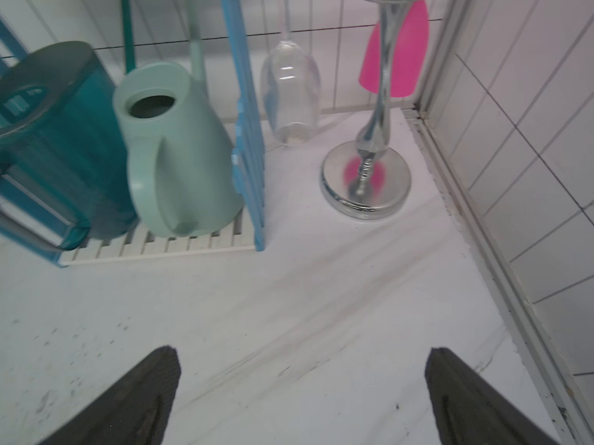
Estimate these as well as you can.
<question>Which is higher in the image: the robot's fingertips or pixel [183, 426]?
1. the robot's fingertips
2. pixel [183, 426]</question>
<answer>1. the robot's fingertips</answer>
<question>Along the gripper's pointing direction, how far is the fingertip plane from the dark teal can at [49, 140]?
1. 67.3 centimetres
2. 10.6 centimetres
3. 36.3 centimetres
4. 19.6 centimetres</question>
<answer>4. 19.6 centimetres</answer>
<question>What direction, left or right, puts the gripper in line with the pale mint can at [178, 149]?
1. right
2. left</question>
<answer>2. left</answer>
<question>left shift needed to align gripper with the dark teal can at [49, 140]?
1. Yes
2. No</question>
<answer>1. Yes</answer>
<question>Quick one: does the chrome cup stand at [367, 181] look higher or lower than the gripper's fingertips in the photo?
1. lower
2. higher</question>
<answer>2. higher</answer>
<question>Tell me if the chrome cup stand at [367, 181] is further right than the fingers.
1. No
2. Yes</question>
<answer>2. Yes</answer>
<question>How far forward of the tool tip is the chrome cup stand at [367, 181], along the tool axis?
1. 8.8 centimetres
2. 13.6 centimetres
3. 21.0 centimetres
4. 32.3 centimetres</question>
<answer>4. 32.3 centimetres</answer>
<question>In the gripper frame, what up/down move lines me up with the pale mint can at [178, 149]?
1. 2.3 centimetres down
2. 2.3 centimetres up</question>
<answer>2. 2.3 centimetres up</answer>
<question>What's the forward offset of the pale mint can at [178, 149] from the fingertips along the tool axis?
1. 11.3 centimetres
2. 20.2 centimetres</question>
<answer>2. 20.2 centimetres</answer>
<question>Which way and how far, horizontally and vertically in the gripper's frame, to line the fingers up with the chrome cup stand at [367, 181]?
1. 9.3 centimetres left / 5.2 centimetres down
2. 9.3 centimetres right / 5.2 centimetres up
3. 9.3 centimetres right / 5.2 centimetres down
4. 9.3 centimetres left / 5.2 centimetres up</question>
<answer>3. 9.3 centimetres right / 5.2 centimetres down</answer>
